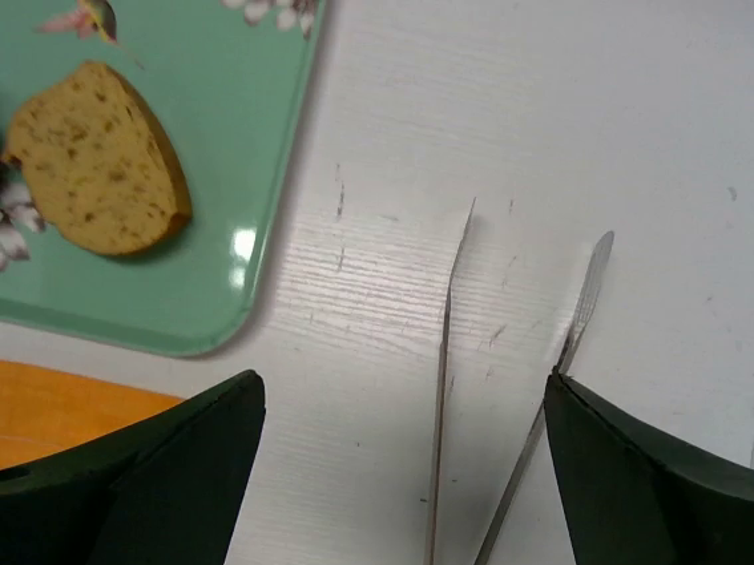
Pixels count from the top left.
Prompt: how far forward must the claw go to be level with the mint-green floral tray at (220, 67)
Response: 0.248 m

